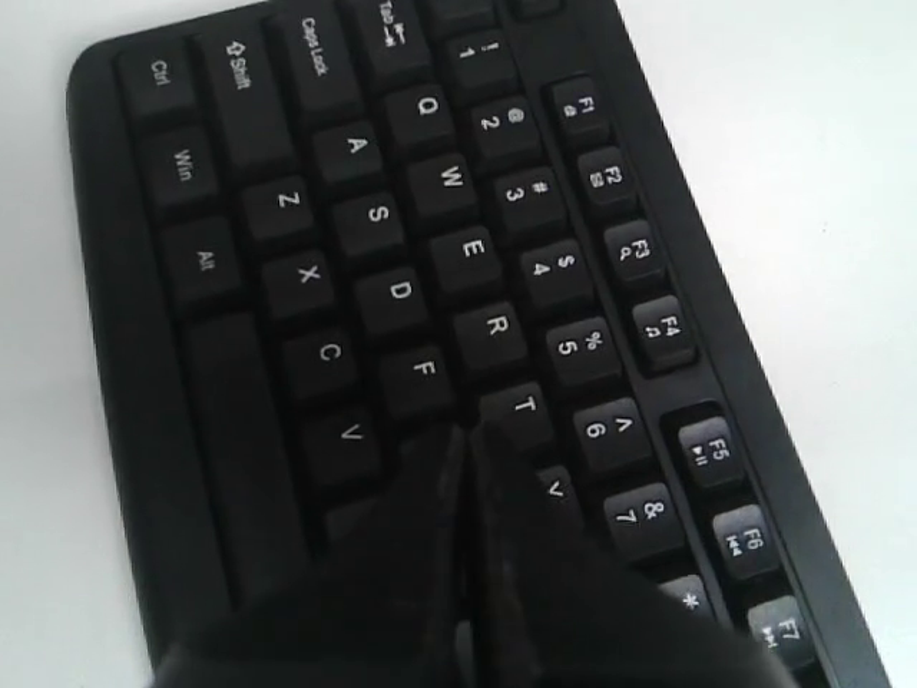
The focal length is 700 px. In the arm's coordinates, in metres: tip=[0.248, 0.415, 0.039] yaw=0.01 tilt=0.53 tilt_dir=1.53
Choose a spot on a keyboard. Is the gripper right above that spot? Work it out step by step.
Keyboard: at (374, 221)
Where the gripper would land: (456, 499)
Offset right in the image ≈ -0.019 m
Offset up in the image ≈ 0.062 m
Image right, in the arm's axes = (cos(yaw), sin(yaw)) = (cos(0.01), sin(0.01)) = (1.000, 0.010)
Image up, in the arm's axes = (-sin(yaw), cos(yaw)) = (-0.010, 1.000)
Move = offset right × image right + offset up × image up = -0.019 × (1.000, 0.010) + 0.062 × (-0.010, 1.000) = (-0.020, 0.062) m
Goal = tip + move = (0.248, 0.415) + (-0.020, 0.062) = (0.228, 0.477) m
Distance to move = √((-0.020)² + 0.062²) = 0.065 m
Lined up (within 0.02 m)? 0.065 ≥ 0.02, so no
